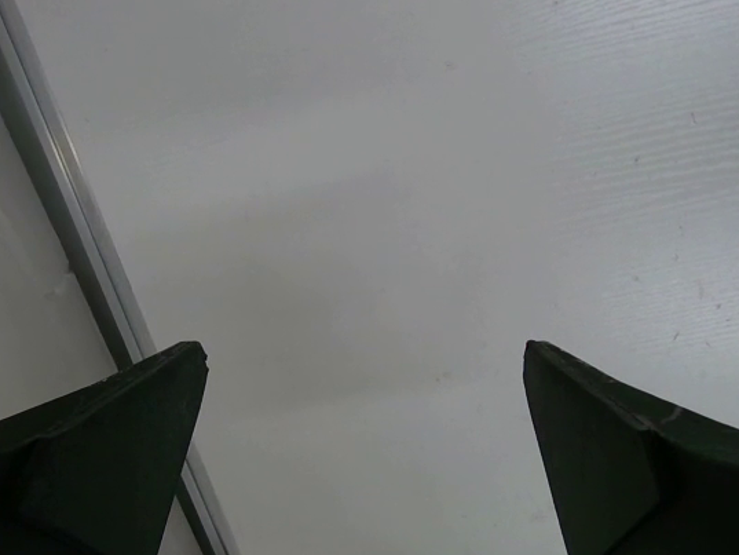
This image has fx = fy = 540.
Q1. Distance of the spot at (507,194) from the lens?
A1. The spot at (507,194) sits about 31.1 centimeters away.

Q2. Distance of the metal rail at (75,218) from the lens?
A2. The metal rail at (75,218) sits about 41.7 centimeters away.

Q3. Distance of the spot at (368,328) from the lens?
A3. The spot at (368,328) sits about 35.5 centimeters away.

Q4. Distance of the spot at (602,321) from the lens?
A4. The spot at (602,321) sits about 32.4 centimeters away.

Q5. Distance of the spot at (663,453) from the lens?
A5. The spot at (663,453) sits about 7.5 centimeters away.

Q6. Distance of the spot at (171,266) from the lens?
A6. The spot at (171,266) sits about 36.9 centimeters away.

